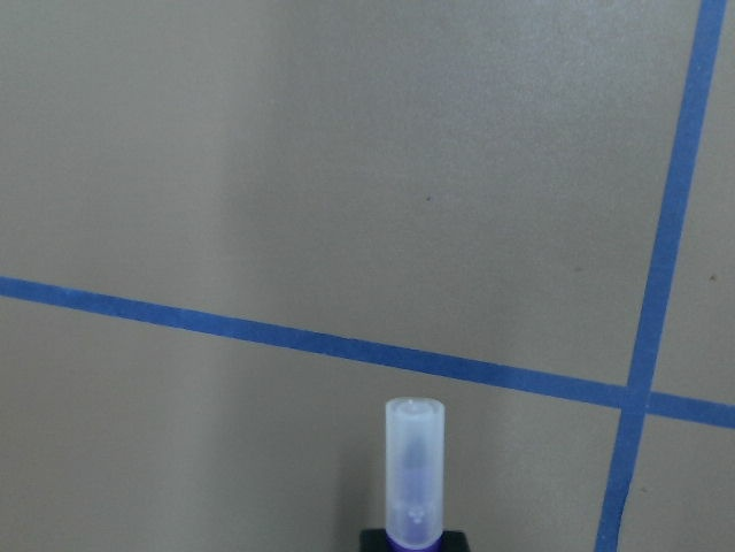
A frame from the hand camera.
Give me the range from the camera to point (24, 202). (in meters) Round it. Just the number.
0.26

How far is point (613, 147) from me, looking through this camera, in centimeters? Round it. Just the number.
23

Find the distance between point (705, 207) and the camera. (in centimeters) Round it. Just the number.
22

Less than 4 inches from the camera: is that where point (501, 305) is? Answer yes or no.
No

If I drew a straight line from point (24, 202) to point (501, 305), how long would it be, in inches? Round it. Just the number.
9

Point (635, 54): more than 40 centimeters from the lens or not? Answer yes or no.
No

